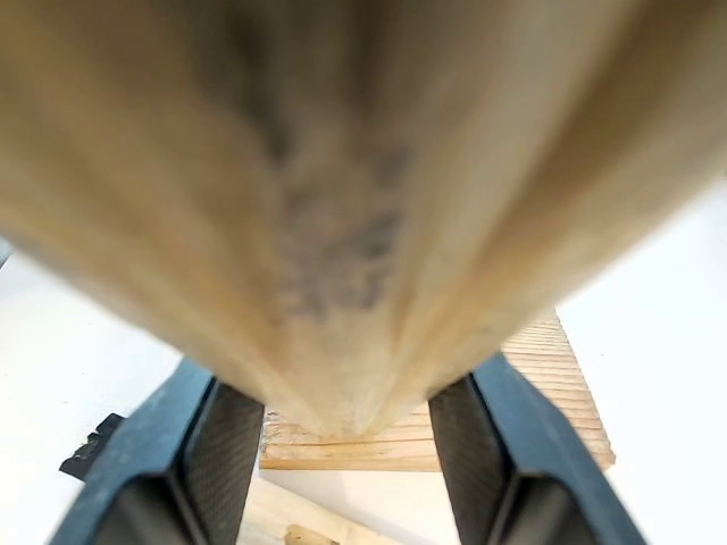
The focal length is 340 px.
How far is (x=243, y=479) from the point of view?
7.7 cm

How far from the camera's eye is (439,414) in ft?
0.268

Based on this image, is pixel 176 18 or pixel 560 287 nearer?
pixel 176 18

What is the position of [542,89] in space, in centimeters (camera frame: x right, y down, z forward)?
(1.9, -2.0, 3.5)

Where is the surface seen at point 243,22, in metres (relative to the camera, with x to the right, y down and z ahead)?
(-0.010, -0.024, 0.030)

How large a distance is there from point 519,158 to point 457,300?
23 millimetres

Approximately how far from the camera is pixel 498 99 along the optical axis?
3.5cm

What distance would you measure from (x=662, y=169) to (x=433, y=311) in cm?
3.4

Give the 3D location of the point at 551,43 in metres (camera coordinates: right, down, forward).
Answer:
(0.018, -0.023, 0.032)

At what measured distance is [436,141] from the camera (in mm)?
37

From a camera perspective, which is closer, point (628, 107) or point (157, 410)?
point (628, 107)

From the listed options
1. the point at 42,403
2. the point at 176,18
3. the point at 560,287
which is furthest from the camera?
the point at 42,403

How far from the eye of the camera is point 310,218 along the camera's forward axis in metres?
0.042

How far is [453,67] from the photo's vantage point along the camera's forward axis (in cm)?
3.3

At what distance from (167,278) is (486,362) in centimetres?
6.0

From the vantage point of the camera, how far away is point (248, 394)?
0.078 meters

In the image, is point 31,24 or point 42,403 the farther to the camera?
point 42,403

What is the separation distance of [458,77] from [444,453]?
7.5cm

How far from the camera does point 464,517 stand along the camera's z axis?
0.072 metres

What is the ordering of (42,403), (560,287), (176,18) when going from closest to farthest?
(176,18) < (560,287) < (42,403)

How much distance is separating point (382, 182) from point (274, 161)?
12 mm

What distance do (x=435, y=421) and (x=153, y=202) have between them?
2.93 inches

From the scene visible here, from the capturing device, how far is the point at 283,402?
0.264 feet
